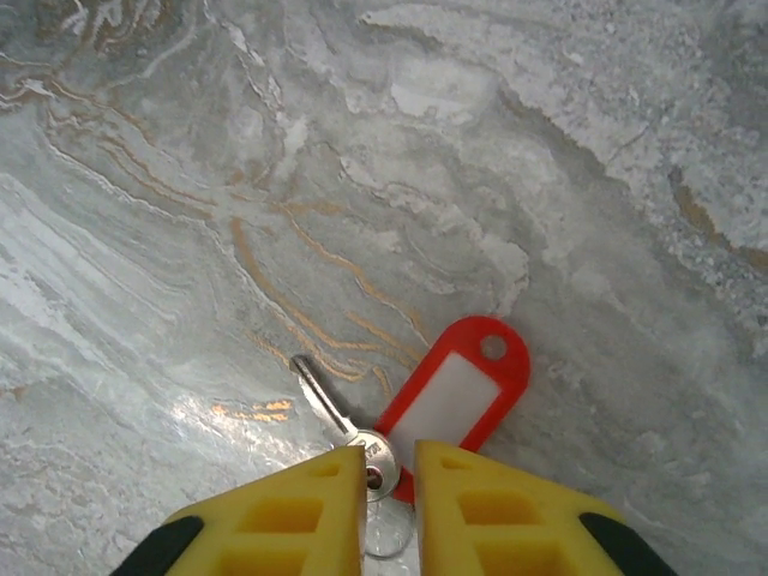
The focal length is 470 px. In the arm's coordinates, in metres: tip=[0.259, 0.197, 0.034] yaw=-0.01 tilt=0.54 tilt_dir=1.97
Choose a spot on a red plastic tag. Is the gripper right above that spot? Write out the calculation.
Red plastic tag: at (462, 384)
Going straight down, the gripper lands at: (404, 447)
Offset right in the image ≈ 0.013 m
Offset up in the image ≈ 0.014 m
Image right, in the arm's axes = (cos(yaw), sin(yaw)) = (cos(-0.01), sin(-0.01)) = (1.000, -0.010)
Image up, in the arm's axes = (-sin(yaw), cos(yaw)) = (0.010, 1.000)
Move = offset right · image right + offset up · image up = 0.013 · (1.000, -0.010) + 0.014 · (0.010, 1.000) = (0.013, 0.014) m
Goal = tip + move = (0.259, 0.197) + (0.013, 0.014) = (0.272, 0.211) m
Length of the move = √(0.013² + 0.014²) = 0.019 m
Lined up (within 0.02 m)? 0.019 < 0.02, so yes
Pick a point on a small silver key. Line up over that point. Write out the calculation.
Small silver key: at (336, 414)
Going straight down, the gripper lands at: (404, 447)
Offset right in the image ≈ -0.018 m
Offset up in the image ≈ 0.006 m
Image right, in the arm's axes = (cos(yaw), sin(yaw)) = (cos(-0.01), sin(-0.01)) = (1.000, -0.010)
Image up, in the arm's axes = (-sin(yaw), cos(yaw)) = (0.010, 1.000)
Move = offset right · image right + offset up · image up = -0.018 · (1.000, -0.010) + 0.006 · (0.010, 1.000) = (-0.018, 0.006) m
Goal = tip + move = (0.259, 0.197) + (-0.018, 0.006) = (0.241, 0.203) m
Length of the move = √((-0.018)² + 0.006²) = 0.019 m
Lined up before moving (within 0.02 m)? 0.019 < 0.02, so yes
